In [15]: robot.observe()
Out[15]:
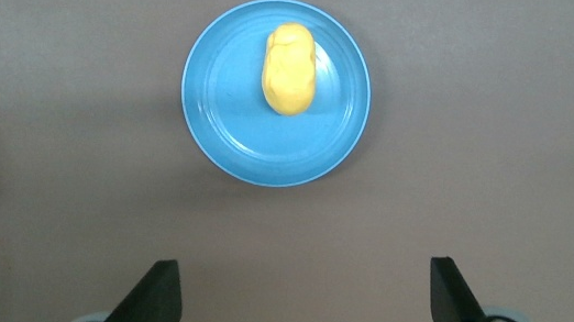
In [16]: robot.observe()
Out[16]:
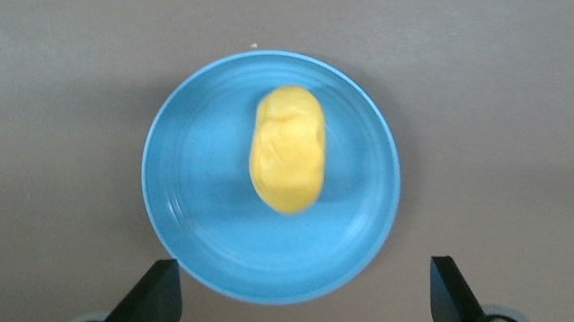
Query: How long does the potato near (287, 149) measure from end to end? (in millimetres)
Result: 93 millimeters
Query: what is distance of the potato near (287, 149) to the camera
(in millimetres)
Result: 300 millimeters
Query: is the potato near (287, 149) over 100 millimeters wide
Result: Nope
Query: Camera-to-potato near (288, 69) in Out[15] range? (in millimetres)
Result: 416 millimeters
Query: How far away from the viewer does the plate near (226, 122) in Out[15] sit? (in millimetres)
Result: 463 millimeters
